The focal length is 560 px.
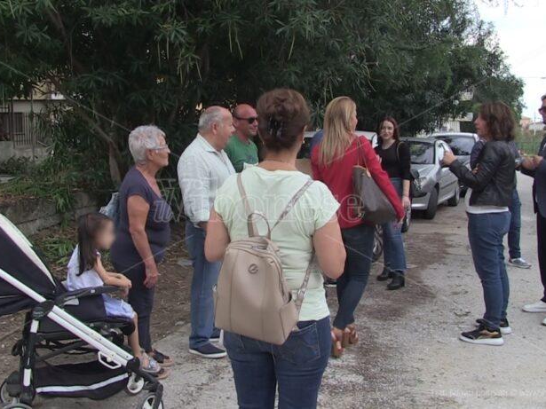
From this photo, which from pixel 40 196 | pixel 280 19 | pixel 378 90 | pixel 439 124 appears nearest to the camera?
pixel 280 19

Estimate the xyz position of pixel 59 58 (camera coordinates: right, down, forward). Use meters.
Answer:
(-2.40, -1.65, 6.27)

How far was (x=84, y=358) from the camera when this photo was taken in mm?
4104

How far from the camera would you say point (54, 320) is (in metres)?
2.98

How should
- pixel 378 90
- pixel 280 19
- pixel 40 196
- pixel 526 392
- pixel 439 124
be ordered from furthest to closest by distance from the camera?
pixel 439 124
pixel 378 90
pixel 40 196
pixel 280 19
pixel 526 392

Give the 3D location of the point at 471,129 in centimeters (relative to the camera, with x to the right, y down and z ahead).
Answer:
(1023, -388, 2923)

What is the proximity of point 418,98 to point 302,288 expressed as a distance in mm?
13509

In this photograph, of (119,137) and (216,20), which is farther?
(119,137)

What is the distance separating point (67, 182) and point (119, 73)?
5.65 feet

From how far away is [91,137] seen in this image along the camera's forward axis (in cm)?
719

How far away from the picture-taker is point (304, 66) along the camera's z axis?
668 cm

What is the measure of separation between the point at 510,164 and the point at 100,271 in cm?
306

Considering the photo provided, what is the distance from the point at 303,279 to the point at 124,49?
4.93 meters

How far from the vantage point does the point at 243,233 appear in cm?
222

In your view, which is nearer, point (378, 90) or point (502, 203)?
point (502, 203)

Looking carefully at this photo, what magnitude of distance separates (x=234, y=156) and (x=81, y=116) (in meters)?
3.36

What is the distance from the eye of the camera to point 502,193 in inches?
168

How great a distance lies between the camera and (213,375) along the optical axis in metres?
3.85

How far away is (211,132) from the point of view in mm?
3893

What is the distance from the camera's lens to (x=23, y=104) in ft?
54.0

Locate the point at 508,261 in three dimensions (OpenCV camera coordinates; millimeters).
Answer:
(2943, 711, 7117)

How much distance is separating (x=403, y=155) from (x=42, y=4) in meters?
3.83

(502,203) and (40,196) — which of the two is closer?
(502,203)
